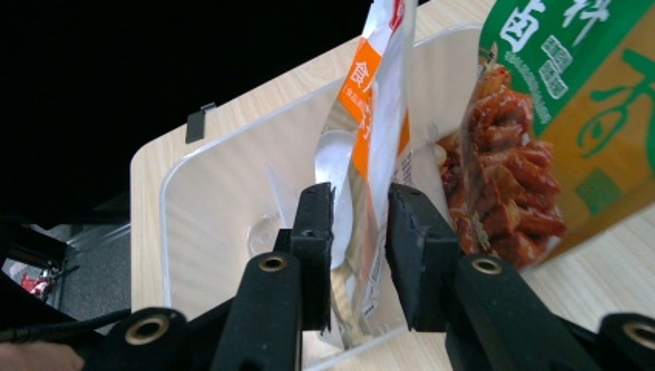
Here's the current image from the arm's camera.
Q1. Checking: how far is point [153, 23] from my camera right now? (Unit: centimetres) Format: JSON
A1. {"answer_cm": 68.9}

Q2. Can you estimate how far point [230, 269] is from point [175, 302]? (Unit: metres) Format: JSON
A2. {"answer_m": 0.081}

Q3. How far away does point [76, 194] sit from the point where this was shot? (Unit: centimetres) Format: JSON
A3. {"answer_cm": 98.1}

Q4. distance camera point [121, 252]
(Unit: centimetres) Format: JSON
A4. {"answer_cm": 114.5}

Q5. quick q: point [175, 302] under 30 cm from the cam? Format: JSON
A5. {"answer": true}

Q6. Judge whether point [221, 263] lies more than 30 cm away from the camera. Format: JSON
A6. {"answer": false}

